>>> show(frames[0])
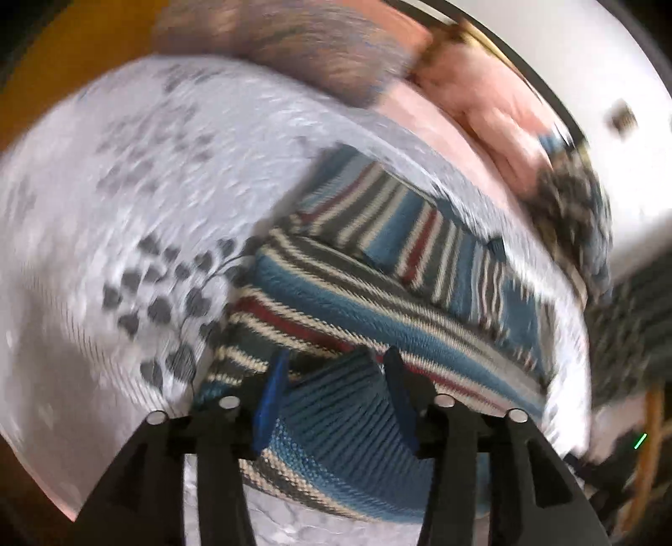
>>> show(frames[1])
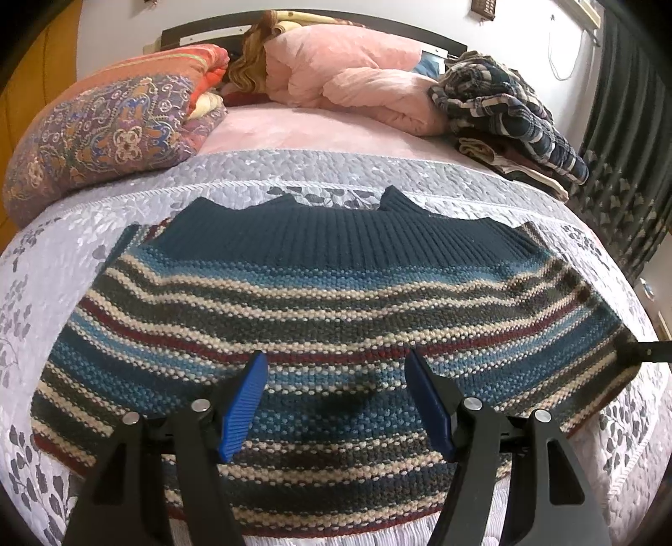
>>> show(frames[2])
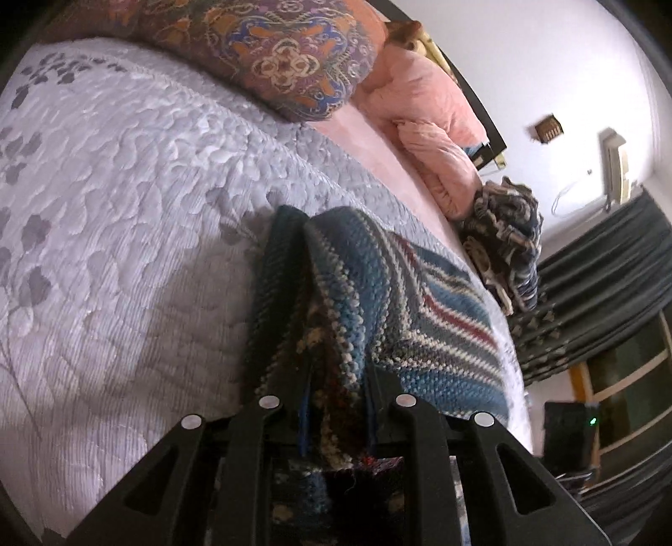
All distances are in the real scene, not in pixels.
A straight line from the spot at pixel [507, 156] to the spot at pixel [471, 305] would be 204.0 centimeters long.
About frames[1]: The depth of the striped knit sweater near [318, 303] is 16.7 centimeters.
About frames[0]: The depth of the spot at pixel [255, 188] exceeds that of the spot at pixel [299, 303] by 4.1 centimeters.
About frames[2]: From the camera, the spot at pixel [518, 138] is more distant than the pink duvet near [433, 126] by 66.2 centimeters.
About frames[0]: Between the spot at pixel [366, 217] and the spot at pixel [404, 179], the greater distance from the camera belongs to the spot at pixel [404, 179].
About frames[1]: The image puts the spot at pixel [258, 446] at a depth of 10.8 centimeters.
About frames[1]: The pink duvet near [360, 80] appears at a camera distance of 58.7 centimeters.
